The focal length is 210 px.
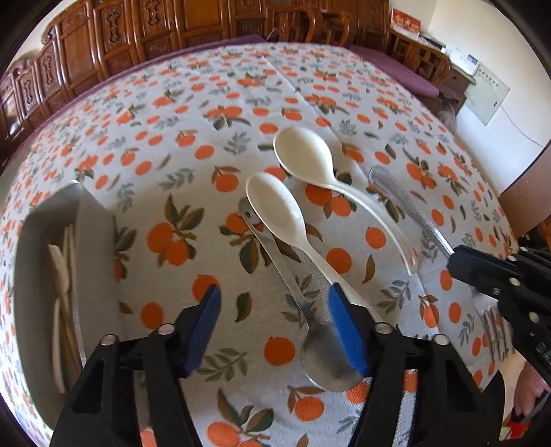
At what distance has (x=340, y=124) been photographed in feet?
0.76

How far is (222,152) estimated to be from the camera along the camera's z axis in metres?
0.20

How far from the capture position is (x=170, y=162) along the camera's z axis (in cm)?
19.2

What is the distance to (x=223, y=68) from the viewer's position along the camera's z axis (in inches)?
11.92

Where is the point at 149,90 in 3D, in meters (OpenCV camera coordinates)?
(-0.232, -0.263, 0.271)

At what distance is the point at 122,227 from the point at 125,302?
0.228ft

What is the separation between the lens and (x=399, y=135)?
0.786ft

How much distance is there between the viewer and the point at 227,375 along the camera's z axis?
0.12 meters

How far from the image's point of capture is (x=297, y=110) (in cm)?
23.9

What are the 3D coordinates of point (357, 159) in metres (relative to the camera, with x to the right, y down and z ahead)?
(0.089, -0.081, 0.207)

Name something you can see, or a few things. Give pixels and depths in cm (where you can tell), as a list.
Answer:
- small white spoon (275, 209): 16.1 cm
- larger white ladle spoon (310, 158): 18.1 cm
- metal spoon (327, 360): 12.5 cm
- grey tray (38, 275)

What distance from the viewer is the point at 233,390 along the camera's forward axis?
0.374 ft

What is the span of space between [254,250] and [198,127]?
16.8 centimetres

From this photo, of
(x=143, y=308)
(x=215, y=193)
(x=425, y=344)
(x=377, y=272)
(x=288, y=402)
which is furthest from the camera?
(x=215, y=193)

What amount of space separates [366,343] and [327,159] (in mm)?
154

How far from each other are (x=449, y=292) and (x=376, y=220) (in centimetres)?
10.9

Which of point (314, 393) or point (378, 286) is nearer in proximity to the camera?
point (314, 393)

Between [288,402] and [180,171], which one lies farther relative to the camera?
[180,171]
